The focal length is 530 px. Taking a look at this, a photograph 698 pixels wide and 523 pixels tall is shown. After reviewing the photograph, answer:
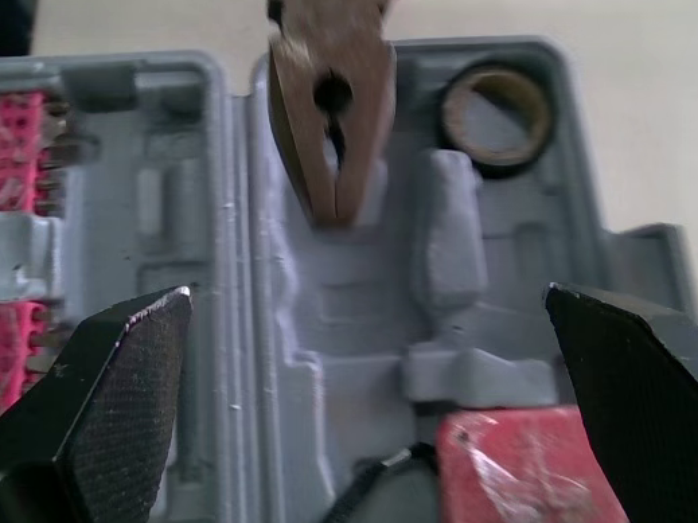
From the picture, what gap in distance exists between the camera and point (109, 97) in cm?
19.4

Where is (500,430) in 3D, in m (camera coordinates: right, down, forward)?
(0.047, 0.053, 0.166)

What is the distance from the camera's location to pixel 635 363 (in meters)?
0.075

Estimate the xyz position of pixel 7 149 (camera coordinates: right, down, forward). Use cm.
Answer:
(-12.0, -3.9, 17.9)

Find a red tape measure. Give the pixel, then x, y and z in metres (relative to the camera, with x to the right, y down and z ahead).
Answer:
(526, 490), at (0.054, 0.069, 0.161)

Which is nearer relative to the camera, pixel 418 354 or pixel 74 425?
pixel 74 425

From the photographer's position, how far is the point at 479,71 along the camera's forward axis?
200 mm

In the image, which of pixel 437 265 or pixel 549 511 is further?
pixel 437 265

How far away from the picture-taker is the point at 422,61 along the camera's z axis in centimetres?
19.7

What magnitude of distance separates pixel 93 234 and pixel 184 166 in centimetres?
4.1

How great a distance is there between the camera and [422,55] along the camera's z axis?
19.6 centimetres

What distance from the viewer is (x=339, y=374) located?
18.0 centimetres

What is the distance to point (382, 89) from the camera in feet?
0.361

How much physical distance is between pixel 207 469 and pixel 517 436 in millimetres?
97

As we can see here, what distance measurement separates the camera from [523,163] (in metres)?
0.197

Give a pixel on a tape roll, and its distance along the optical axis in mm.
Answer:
[495,106], 203 mm

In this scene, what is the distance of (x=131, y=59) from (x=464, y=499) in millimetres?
184

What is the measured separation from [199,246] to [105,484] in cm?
12.7

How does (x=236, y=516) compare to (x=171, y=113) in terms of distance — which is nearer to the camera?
(x=236, y=516)
